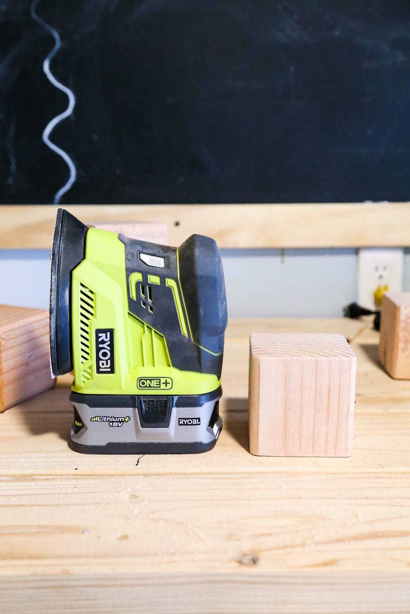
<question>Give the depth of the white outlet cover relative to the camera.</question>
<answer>Approx. 109.5 cm</answer>
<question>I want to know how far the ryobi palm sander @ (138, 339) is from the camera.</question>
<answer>Approx. 61.4 cm</answer>
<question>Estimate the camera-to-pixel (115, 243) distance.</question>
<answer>Approx. 61.1 cm</answer>
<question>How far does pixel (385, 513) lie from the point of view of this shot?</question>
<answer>Approx. 54.0 cm</answer>
